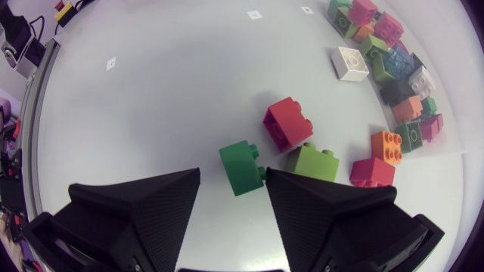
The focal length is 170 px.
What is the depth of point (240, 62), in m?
0.163
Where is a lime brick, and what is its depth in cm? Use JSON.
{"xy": [312, 162], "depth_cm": 10.3}
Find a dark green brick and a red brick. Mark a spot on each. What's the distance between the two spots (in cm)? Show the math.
Dark green brick: at (242, 168), depth ≈ 11.5 cm
Red brick: at (288, 123), depth ≈ 11.1 cm
Difference across the image ≈ 4.3 cm
Depth difference = 11.5 - 11.1 = 0.4 cm
Total distance = sqrt(difference across the image^2 + depth difference^2) = sqrt(4.3^2 + 0.4^2) = 4.3 cm
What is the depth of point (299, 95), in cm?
15.1
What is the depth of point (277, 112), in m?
0.114
